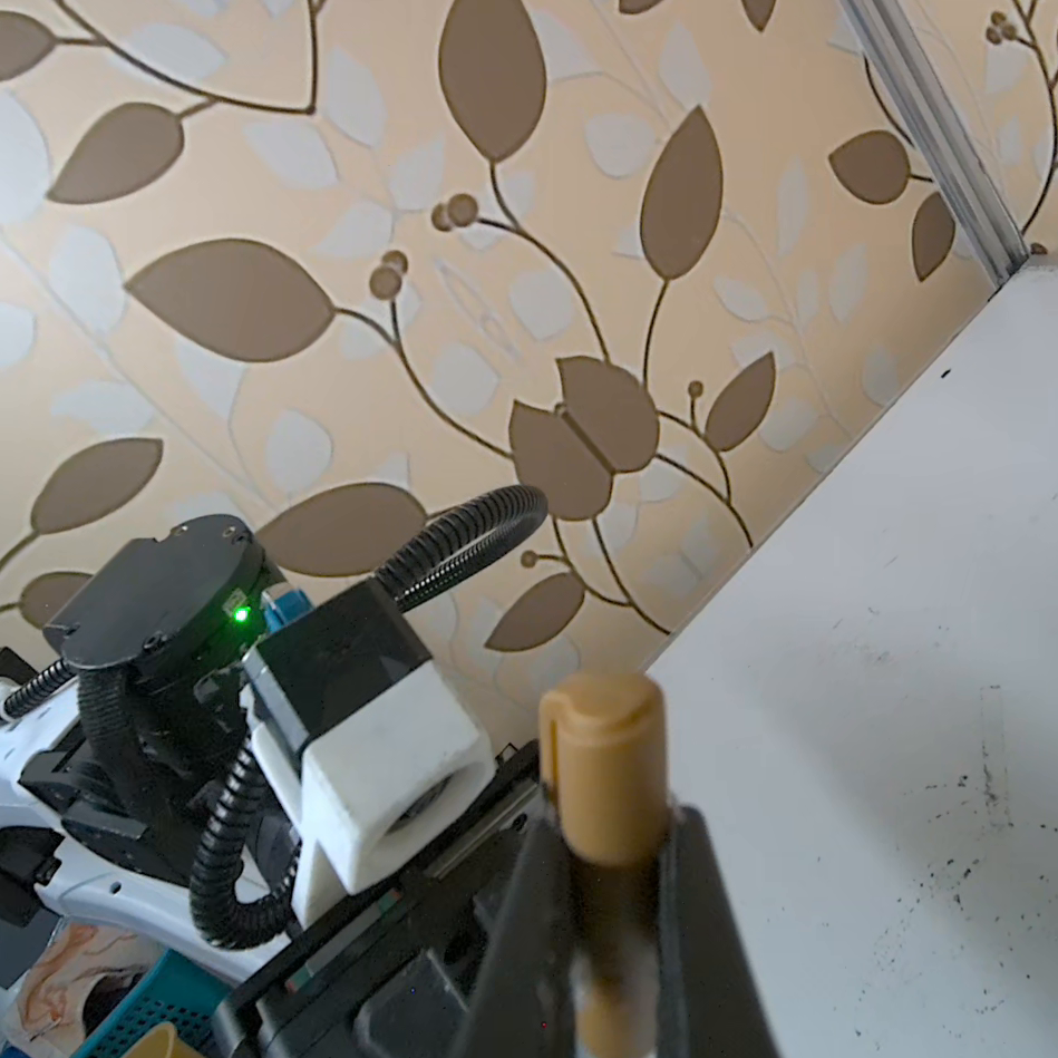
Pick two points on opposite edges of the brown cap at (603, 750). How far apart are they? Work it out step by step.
Real span ≈ 2.0 cm
Edge pixels: (600, 675), (608, 865)
Apparent span = √((608 − 600)² + (865 − 675)²) = 190 px
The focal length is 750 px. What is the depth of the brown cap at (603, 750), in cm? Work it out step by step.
Depth = focal length × real span / apparent span = 750 × 2.0 / 190 = 7.9 cm
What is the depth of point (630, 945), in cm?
8.5
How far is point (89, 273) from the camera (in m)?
0.59
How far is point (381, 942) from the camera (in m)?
0.18
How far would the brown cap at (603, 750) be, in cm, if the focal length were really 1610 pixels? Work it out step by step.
Depth = focal length × real span / apparent span = 1610 × 2.0 / 190 = 16.9 cm
